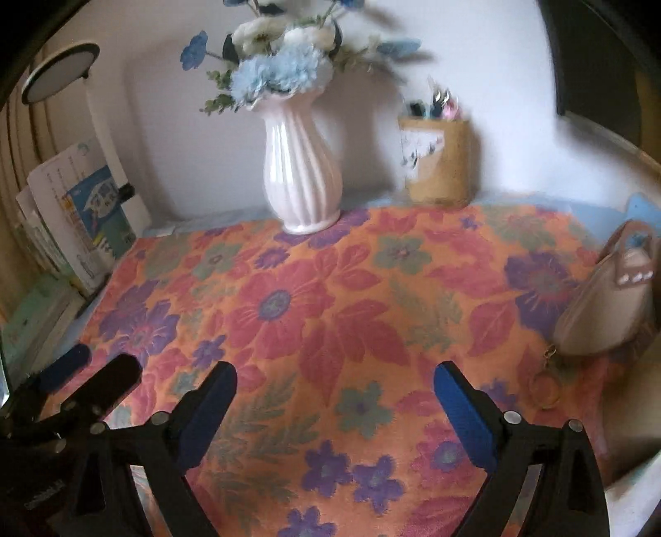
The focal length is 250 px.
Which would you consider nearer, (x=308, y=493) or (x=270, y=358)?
(x=308, y=493)

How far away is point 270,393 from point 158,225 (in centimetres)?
43.4

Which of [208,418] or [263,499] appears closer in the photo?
[208,418]

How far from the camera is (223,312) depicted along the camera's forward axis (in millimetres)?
222

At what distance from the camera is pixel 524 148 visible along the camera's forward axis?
27.1cm

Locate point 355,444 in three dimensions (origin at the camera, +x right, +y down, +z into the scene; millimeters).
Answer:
(12, 83, 124)

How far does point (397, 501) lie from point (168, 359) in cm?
20.9

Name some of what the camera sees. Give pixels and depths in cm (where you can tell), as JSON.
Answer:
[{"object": "beige soft pouch", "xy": [602, 306]}, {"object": "white ribbed vase", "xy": [301, 174], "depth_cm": 24.6}, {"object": "brown pen holder", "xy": [439, 159], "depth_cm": 25.0}, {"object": "round lamp", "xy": [58, 72]}]

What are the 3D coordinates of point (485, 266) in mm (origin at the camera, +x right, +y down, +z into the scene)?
(142, -26, 206)

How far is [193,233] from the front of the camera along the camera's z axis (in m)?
0.36

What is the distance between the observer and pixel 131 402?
0.511ft

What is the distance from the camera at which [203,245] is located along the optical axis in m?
0.33

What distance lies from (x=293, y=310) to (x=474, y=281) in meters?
0.16

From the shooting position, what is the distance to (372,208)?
1.030 ft

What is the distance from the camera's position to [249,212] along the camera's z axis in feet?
1.26

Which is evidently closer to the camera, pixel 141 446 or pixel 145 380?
pixel 141 446

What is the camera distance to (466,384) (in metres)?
0.08

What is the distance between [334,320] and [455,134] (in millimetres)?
248
